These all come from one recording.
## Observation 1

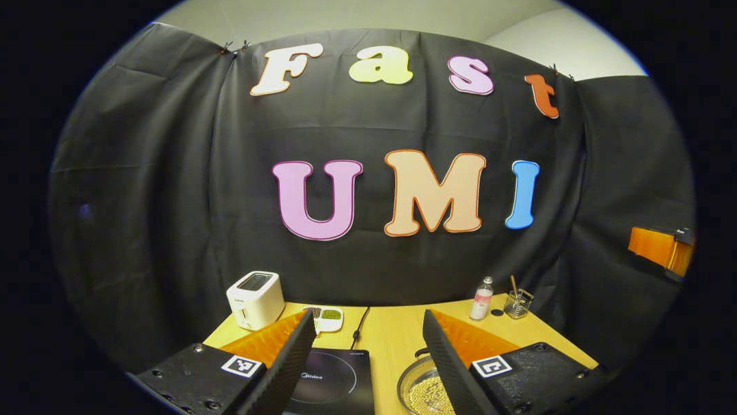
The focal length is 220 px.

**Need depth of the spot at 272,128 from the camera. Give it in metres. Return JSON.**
{"answer_m": 0.655}

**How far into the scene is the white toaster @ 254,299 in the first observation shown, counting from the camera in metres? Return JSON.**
{"answer_m": 0.493}

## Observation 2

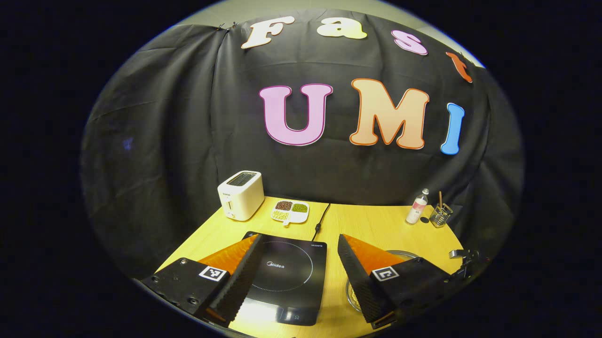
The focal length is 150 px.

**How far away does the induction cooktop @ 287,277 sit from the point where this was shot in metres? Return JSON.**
{"answer_m": 0.276}

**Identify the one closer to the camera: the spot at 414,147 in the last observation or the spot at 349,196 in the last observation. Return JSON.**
{"answer": "spot at 414,147 in the last observation"}

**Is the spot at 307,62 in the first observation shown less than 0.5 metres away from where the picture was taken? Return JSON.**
{"answer": false}

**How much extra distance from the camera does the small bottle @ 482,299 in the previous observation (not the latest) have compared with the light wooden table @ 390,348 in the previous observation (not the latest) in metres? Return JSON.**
{"answer_m": 0.086}

